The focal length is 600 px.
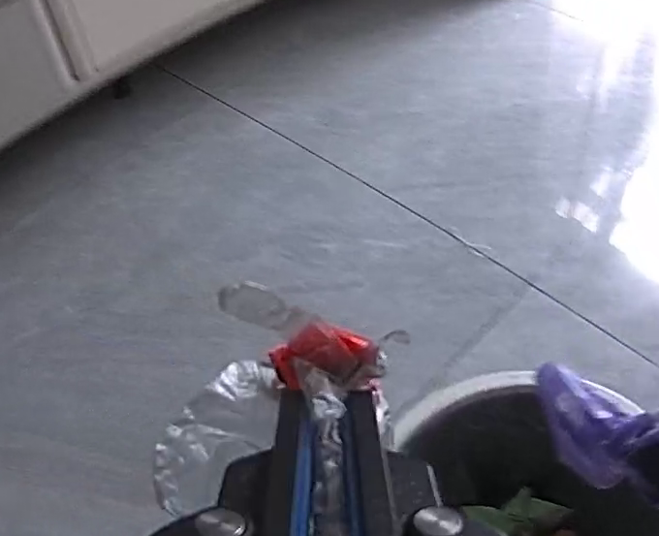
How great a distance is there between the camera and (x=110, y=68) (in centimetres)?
111.0

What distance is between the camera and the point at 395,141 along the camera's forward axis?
103.7cm

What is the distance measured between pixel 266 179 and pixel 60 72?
47.3 cm

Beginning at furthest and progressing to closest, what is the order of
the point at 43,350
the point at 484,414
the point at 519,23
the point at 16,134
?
the point at 519,23 > the point at 16,134 > the point at 43,350 > the point at 484,414

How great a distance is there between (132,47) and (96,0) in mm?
139

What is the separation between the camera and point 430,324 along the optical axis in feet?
2.541

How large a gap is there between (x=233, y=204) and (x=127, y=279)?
21.7 centimetres

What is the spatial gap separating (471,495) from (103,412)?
494 mm

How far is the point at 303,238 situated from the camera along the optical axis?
0.906 m

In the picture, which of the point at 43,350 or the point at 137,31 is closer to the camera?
the point at 43,350

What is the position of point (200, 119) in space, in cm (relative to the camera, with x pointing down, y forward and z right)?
(-30.1, 117.0, -26.4)

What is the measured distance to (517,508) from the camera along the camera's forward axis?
1.580 ft

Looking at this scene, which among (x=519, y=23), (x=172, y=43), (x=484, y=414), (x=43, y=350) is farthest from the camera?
(x=519, y=23)

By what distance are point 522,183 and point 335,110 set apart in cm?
39.9

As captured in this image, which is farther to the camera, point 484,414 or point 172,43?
point 172,43

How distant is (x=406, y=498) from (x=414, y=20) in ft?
4.675

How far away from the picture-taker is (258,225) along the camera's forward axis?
0.941m

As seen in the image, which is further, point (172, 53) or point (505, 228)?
point (172, 53)

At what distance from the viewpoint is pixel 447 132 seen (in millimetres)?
1038

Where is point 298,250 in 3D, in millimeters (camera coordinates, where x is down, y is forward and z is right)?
(-26, 893, -46)

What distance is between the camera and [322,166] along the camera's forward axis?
1.017 m

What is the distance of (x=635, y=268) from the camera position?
0.789m

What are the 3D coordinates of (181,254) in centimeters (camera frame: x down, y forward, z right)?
(-2.1, 91.7, -23.2)
